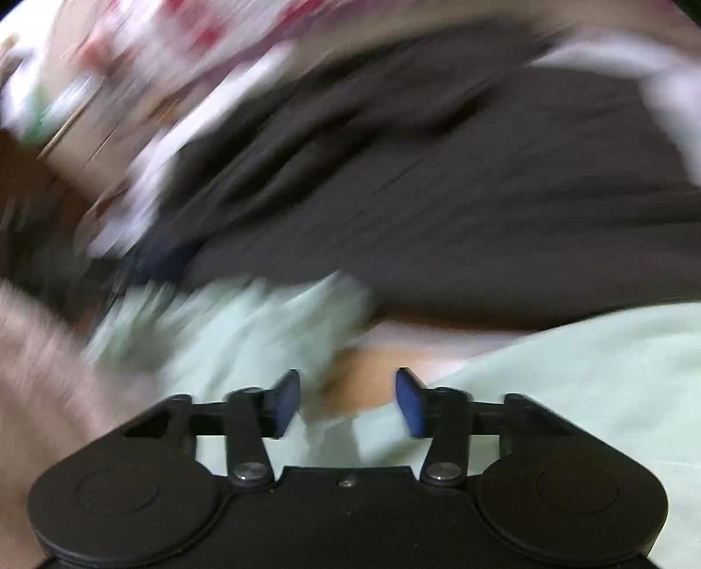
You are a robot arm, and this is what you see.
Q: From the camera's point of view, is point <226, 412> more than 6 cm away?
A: Yes.
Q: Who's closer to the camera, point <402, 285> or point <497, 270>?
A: Point <497, 270>.
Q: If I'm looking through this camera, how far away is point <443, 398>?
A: 9.2 cm.
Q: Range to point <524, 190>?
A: 23.7 cm.
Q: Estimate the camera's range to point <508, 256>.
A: 22.5 cm.
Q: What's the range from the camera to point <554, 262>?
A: 20.6 cm.
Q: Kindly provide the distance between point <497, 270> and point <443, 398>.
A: 16.7 cm.
